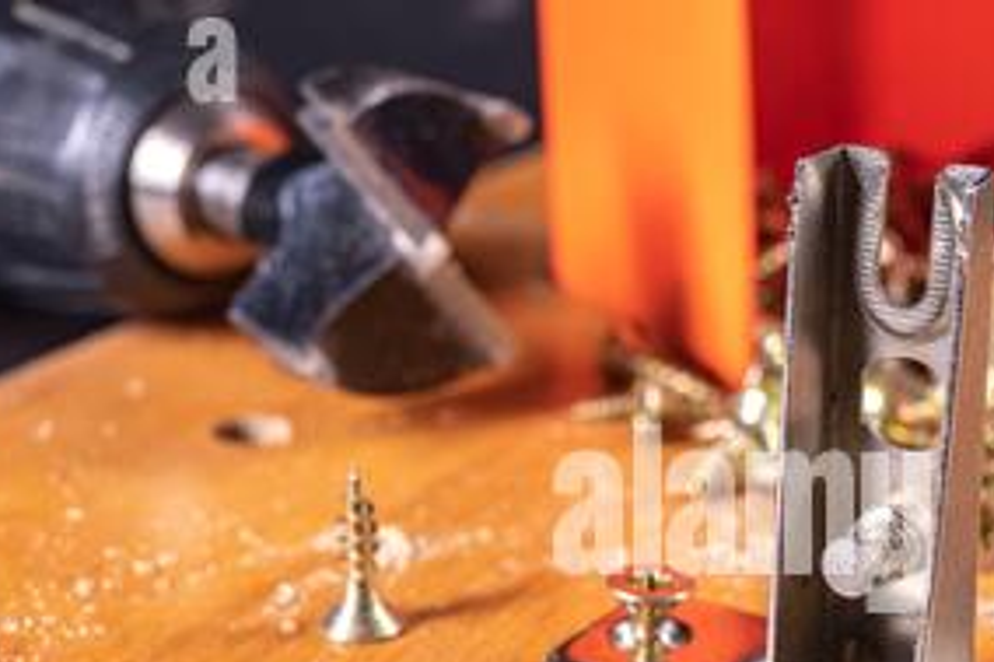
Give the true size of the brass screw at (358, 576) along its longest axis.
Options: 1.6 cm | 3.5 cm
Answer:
1.6 cm
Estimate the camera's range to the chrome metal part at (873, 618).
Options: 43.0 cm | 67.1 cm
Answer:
43.0 cm
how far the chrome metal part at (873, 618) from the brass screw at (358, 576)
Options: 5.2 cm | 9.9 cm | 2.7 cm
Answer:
5.2 cm
